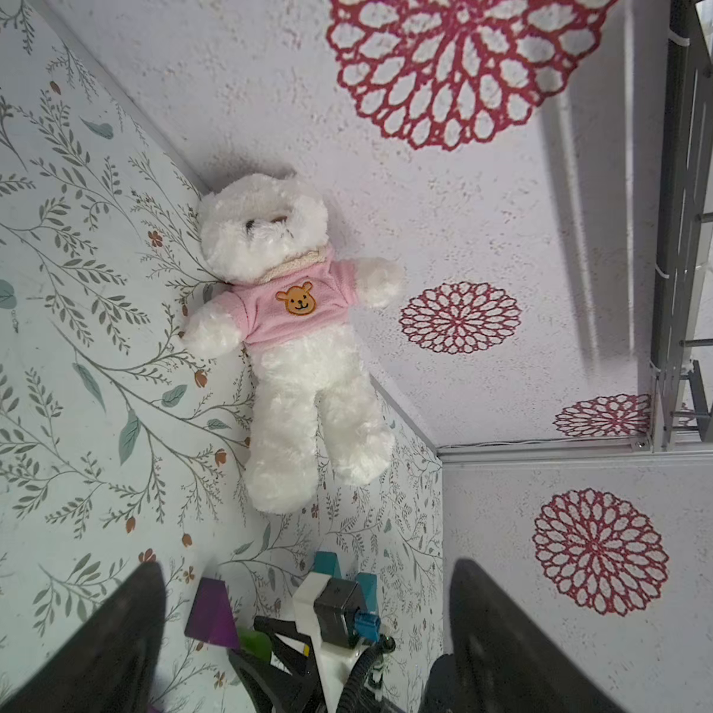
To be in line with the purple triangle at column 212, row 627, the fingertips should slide 20 mm left.
